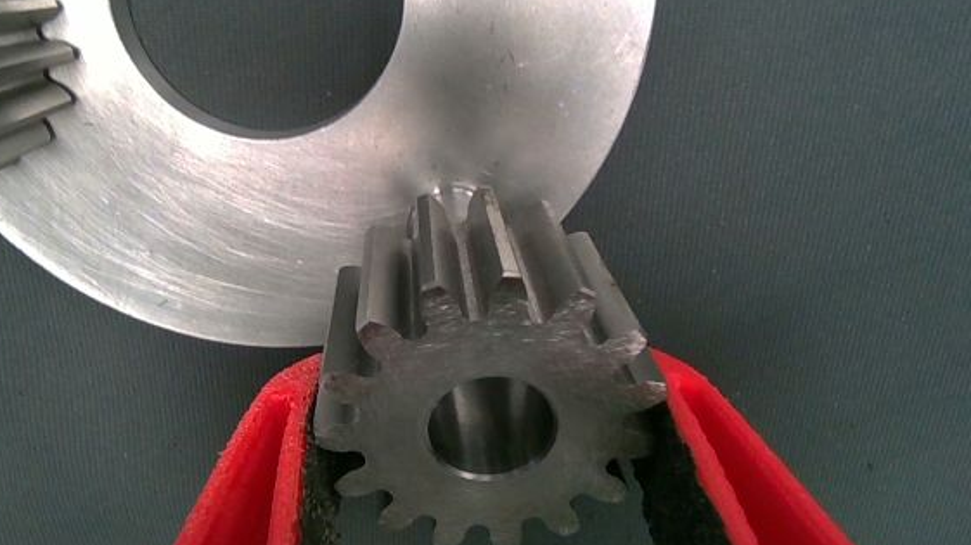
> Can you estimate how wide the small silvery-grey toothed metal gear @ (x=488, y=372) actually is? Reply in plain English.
Best guess: 1.5 inches.
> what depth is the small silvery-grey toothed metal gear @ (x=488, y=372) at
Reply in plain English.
Estimated at 3.0 inches.
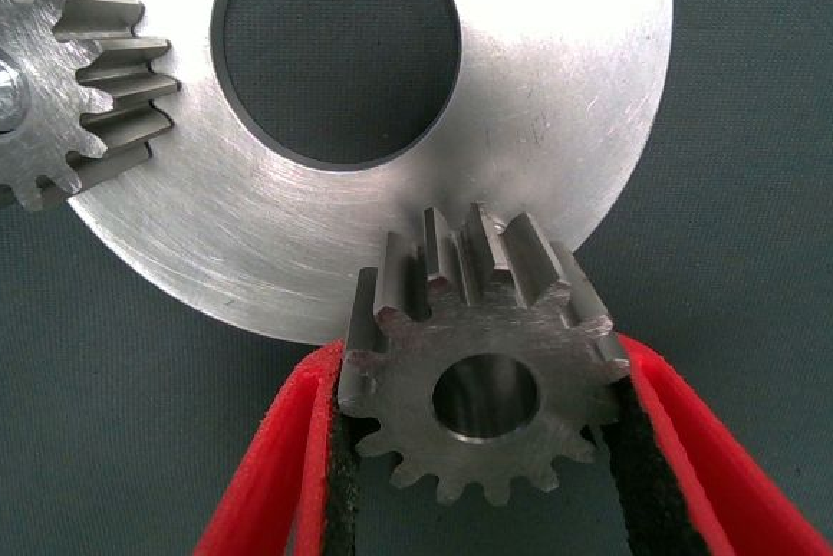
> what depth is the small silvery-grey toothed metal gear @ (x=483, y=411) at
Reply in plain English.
Estimated at 3.3 inches.
